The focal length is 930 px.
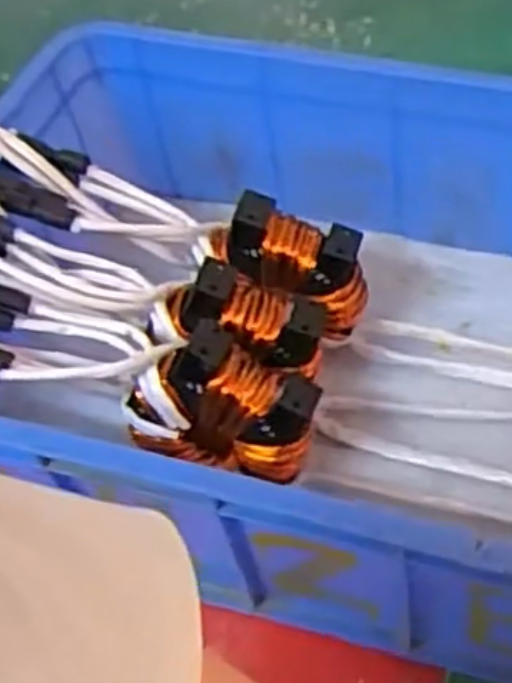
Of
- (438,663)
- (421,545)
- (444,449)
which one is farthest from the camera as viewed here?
(444,449)

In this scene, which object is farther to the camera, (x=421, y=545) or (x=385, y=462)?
(x=385, y=462)

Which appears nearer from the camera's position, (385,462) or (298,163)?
(385,462)

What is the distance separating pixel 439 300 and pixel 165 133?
32.5 centimetres

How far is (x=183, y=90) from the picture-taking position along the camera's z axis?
2.993 ft

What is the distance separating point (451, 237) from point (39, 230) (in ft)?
1.267

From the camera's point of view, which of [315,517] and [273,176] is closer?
[315,517]

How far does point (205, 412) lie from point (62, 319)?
0.135 m

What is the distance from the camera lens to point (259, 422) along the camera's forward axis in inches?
26.45

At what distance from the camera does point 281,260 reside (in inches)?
29.74

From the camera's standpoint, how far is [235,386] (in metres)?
0.671

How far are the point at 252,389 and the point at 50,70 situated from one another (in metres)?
0.390

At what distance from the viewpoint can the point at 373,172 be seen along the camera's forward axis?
88.8cm

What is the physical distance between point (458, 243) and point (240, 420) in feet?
1.138

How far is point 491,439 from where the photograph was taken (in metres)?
0.751

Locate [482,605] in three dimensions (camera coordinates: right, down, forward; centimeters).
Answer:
(14.1, 16.4, 56.1)

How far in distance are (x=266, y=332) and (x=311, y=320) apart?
0.117 ft

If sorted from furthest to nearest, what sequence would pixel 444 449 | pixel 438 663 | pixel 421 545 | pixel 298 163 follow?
pixel 298 163 → pixel 444 449 → pixel 438 663 → pixel 421 545

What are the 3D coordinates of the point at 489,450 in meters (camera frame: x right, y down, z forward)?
(0.192, 0.090, 0.744)

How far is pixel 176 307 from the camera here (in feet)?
2.378

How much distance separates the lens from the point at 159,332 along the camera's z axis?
0.726 metres

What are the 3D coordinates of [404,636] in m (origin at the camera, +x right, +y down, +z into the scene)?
(0.107, 0.215, 0.660)

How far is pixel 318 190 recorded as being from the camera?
940 mm
